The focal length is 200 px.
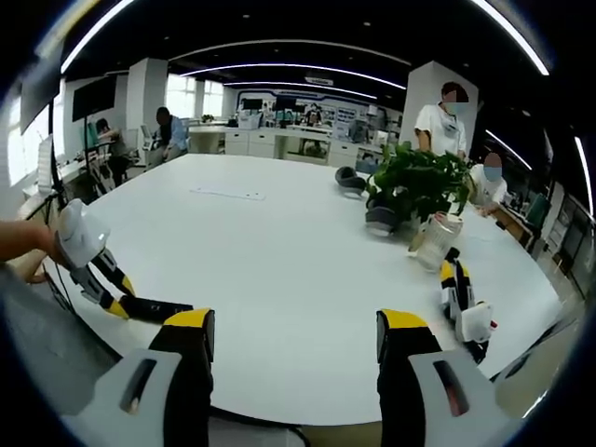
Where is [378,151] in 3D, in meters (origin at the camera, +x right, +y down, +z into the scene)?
(1.177, -1.038, 2.521)

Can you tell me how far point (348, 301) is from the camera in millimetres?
328

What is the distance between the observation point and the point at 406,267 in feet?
1.379

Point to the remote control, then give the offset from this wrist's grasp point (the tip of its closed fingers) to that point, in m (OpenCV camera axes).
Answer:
(154,307), offset (-0.236, 0.078, 0.101)

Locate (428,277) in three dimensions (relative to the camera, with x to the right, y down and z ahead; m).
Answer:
(0.324, 0.134, 0.390)

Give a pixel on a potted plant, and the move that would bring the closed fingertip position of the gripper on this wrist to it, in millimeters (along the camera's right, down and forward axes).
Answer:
(416,183), offset (331, -168, 350)

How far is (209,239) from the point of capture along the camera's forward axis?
17.07 inches

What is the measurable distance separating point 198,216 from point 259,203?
0.199 metres

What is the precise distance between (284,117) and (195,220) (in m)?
4.961

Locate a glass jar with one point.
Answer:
(435, 242)

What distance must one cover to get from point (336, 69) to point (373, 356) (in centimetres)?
471.2

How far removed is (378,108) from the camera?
4.326 meters

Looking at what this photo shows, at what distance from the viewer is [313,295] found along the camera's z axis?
1.095 ft

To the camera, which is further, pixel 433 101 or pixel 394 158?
pixel 433 101

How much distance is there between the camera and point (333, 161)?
261.8cm

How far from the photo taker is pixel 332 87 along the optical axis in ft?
14.602

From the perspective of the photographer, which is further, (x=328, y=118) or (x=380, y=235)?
(x=328, y=118)

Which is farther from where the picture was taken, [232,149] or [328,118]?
[328,118]

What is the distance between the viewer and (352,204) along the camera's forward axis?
0.703 m

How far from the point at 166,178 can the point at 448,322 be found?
1124mm
